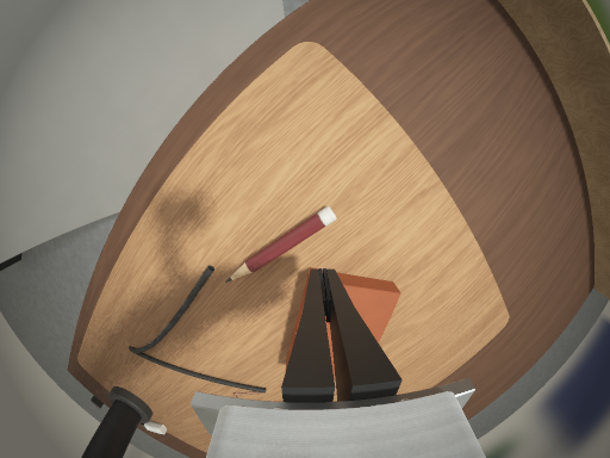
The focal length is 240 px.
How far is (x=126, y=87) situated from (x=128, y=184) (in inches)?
17.94

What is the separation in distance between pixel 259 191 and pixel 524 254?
31.3 cm

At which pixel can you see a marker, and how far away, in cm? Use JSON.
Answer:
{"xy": [286, 242], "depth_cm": 18.5}

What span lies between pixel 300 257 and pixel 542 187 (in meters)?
0.298

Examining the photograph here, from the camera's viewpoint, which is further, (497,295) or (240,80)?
(497,295)

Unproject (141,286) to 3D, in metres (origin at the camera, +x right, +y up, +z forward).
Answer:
(-0.174, -0.061, 0.211)

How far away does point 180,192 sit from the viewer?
0.609ft

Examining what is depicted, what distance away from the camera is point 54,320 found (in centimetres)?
130.9

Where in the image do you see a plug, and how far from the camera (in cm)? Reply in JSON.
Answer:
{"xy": [155, 427], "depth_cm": 28.2}

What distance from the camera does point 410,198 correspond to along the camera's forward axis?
0.189 m

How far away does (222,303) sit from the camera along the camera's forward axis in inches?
8.45

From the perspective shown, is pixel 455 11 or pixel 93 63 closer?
pixel 455 11

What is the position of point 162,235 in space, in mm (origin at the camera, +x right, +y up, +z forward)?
(-131, -6, 196)

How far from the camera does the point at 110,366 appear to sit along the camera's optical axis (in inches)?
10.03

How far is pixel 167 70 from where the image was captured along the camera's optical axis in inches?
18.17

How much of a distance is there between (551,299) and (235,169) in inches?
19.14

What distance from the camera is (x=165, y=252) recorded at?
0.200m

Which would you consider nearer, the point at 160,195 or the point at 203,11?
the point at 160,195

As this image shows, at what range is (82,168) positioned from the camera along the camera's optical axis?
436 millimetres
